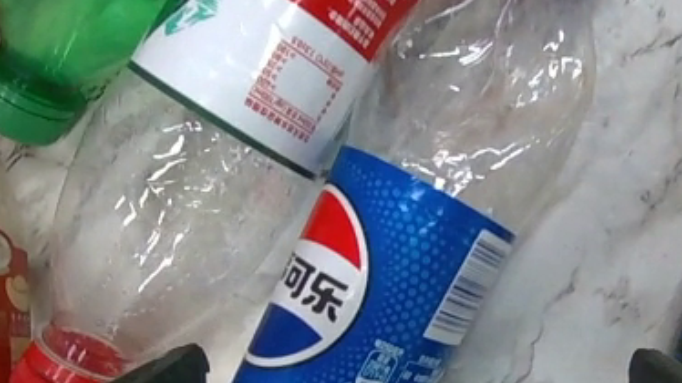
Query: Looking through the camera, which side of the bottle near <465, 121> does the green cap near <31, 112> sit on, left or right?
Result: Left.
Query: If I drag the bottle near <465, 121> straight toward the green cap near <31, 112>, which way does it move in the image, left or right?
Result: Left.
